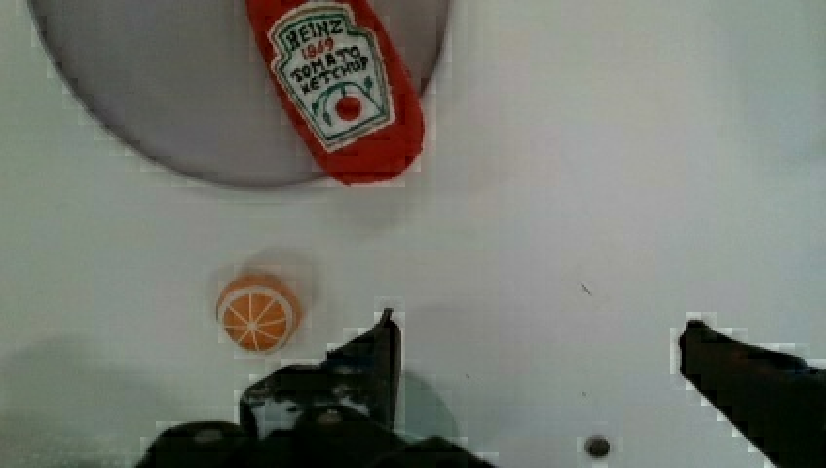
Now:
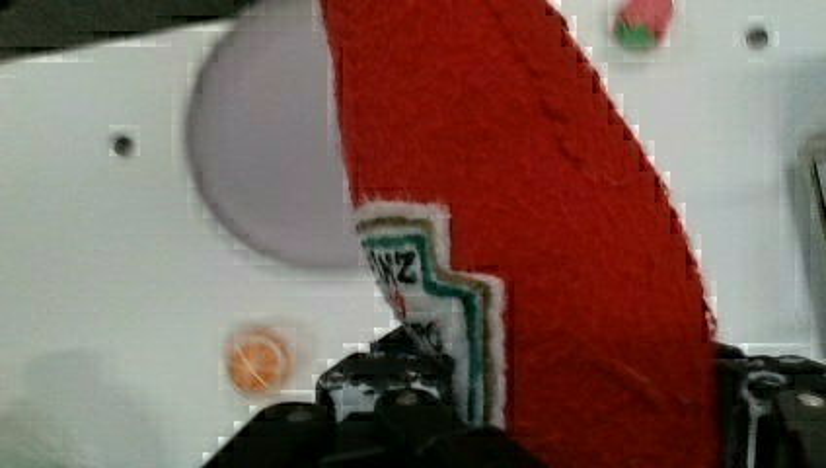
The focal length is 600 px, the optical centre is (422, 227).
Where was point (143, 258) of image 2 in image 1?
out of view
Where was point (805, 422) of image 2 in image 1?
on the gripper
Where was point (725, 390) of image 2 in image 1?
on the gripper
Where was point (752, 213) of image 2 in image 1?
out of view
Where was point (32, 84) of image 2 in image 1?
out of view
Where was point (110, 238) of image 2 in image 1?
out of view
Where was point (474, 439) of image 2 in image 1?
on the gripper
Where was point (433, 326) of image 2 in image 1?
moved
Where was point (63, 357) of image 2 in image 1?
out of view
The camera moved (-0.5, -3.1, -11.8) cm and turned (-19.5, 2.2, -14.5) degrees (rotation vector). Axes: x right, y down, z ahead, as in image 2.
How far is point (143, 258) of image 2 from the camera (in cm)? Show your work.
In image 1: out of view, so can't triangulate
Estimated depth ≈ 50.3 cm
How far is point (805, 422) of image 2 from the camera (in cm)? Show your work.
In image 1: it moves with the camera, so can't triangulate
Estimated depth ≈ 10.2 cm
